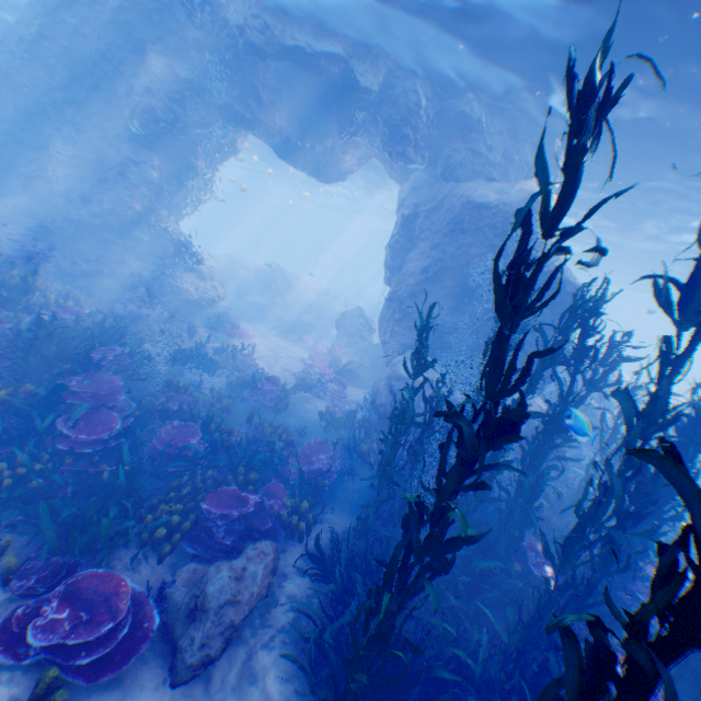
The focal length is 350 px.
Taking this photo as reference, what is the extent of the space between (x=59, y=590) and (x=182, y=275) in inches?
551

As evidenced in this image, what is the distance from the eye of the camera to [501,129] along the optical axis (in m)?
13.3

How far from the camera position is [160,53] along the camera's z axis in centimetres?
1315

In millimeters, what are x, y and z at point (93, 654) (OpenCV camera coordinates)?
(-3278, 3879, 4473)

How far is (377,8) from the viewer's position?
992 cm

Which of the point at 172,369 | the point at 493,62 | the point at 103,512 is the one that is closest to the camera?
the point at 103,512

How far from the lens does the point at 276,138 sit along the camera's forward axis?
1512cm

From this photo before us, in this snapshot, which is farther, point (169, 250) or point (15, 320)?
point (169, 250)

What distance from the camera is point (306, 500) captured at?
8766mm

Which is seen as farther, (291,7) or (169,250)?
(169,250)

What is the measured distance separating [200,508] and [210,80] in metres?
15.6

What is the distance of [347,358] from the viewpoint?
58.2 ft

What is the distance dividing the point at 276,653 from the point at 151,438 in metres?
5.40

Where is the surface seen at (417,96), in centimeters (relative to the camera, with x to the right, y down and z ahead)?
(236, -888, 1227)

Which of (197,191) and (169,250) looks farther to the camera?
(197,191)

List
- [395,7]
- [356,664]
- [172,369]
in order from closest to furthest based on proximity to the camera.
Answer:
[356,664], [395,7], [172,369]

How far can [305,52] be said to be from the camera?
36.7ft

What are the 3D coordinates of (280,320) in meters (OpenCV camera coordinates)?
(-5.08, -2.20, 25.59)

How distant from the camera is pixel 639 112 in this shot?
10.8m

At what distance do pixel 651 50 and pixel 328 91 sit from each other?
9.36 m

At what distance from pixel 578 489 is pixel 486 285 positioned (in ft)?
22.9

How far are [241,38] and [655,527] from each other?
16.6 m

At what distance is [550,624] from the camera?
250 centimetres
